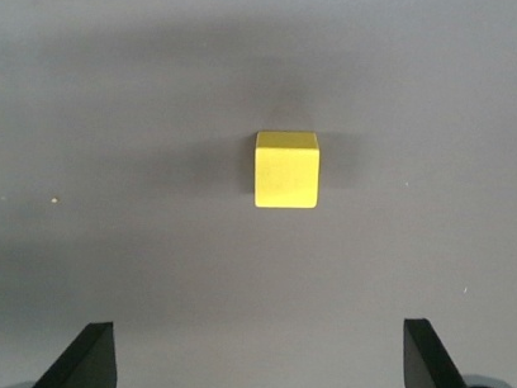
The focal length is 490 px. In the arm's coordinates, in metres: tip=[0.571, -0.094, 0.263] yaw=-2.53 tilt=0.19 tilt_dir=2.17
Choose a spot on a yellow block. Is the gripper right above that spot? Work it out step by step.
Yellow block: pixel (287, 155)
Where the gripper would land: (276, 125)
Error right in the image ≈ 0.009 m
Error up in the image ≈ -0.012 m
Image right, in the arm's axes = (cos(yaw), sin(yaw)) = (cos(-2.53), sin(-2.53)) = (-0.819, -0.574)
Image up, in the arm's axes = (-sin(yaw), cos(yaw)) = (0.574, -0.819)
Move = error right · image right + error up · image up = 0.009 · (-0.819, -0.574) + (-0.012) · (0.574, -0.819) = (-0.014, 0.005) m
New position = tip + move = (0.571, -0.094) + (-0.014, 0.005) = (0.557, -0.089) m
Length of the move = √((-0.014)² + 0.005²) = 0.015 m
Lined up (within 0.02 m)? 0.015 < 0.02, so yes
